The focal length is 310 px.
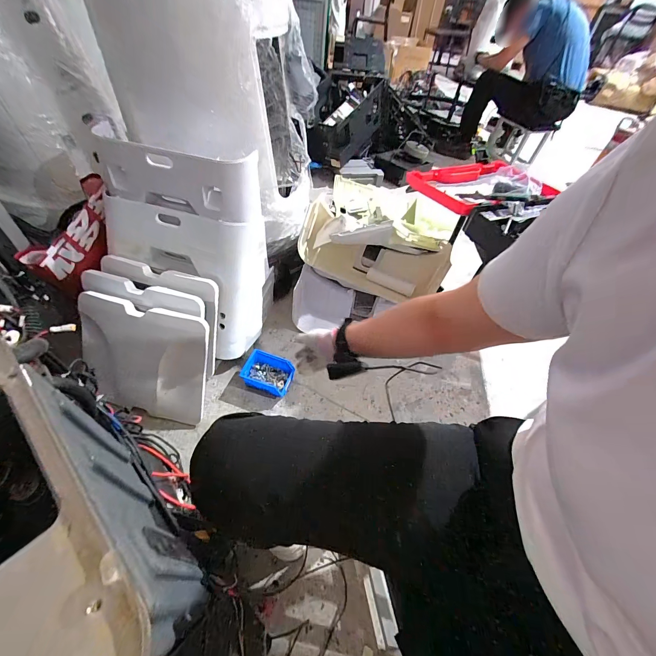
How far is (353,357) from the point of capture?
55.7 cm

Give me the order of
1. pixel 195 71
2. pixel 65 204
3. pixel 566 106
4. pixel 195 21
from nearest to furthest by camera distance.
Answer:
pixel 195 21 < pixel 195 71 < pixel 65 204 < pixel 566 106

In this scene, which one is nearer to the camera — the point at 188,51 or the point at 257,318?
the point at 188,51

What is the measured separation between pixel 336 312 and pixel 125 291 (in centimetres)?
66.3

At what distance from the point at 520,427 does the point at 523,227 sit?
1.838 ft

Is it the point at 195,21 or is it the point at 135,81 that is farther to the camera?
the point at 135,81

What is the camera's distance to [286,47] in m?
0.848

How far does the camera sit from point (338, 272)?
1166 millimetres

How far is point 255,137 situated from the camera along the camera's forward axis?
0.840m

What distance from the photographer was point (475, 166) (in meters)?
0.984

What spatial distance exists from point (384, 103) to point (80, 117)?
5.331ft

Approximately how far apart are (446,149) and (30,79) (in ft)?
7.811

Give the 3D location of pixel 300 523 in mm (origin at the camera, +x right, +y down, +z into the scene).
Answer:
(-36, 245, 389)

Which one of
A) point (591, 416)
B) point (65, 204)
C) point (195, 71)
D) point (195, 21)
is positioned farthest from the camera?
point (65, 204)

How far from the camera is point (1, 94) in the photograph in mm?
781

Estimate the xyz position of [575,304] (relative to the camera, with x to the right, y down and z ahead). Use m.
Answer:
(0.173, -0.017, 0.225)

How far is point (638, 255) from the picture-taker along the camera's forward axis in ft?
0.618

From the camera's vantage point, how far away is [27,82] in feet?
2.620

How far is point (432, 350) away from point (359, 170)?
1.704 meters

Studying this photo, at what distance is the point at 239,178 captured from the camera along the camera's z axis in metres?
0.751

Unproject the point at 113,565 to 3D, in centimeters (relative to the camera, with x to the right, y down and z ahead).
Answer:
(-13.6, 15.0, 19.1)

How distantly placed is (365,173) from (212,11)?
130.2cm

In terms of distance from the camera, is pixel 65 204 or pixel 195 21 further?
pixel 65 204
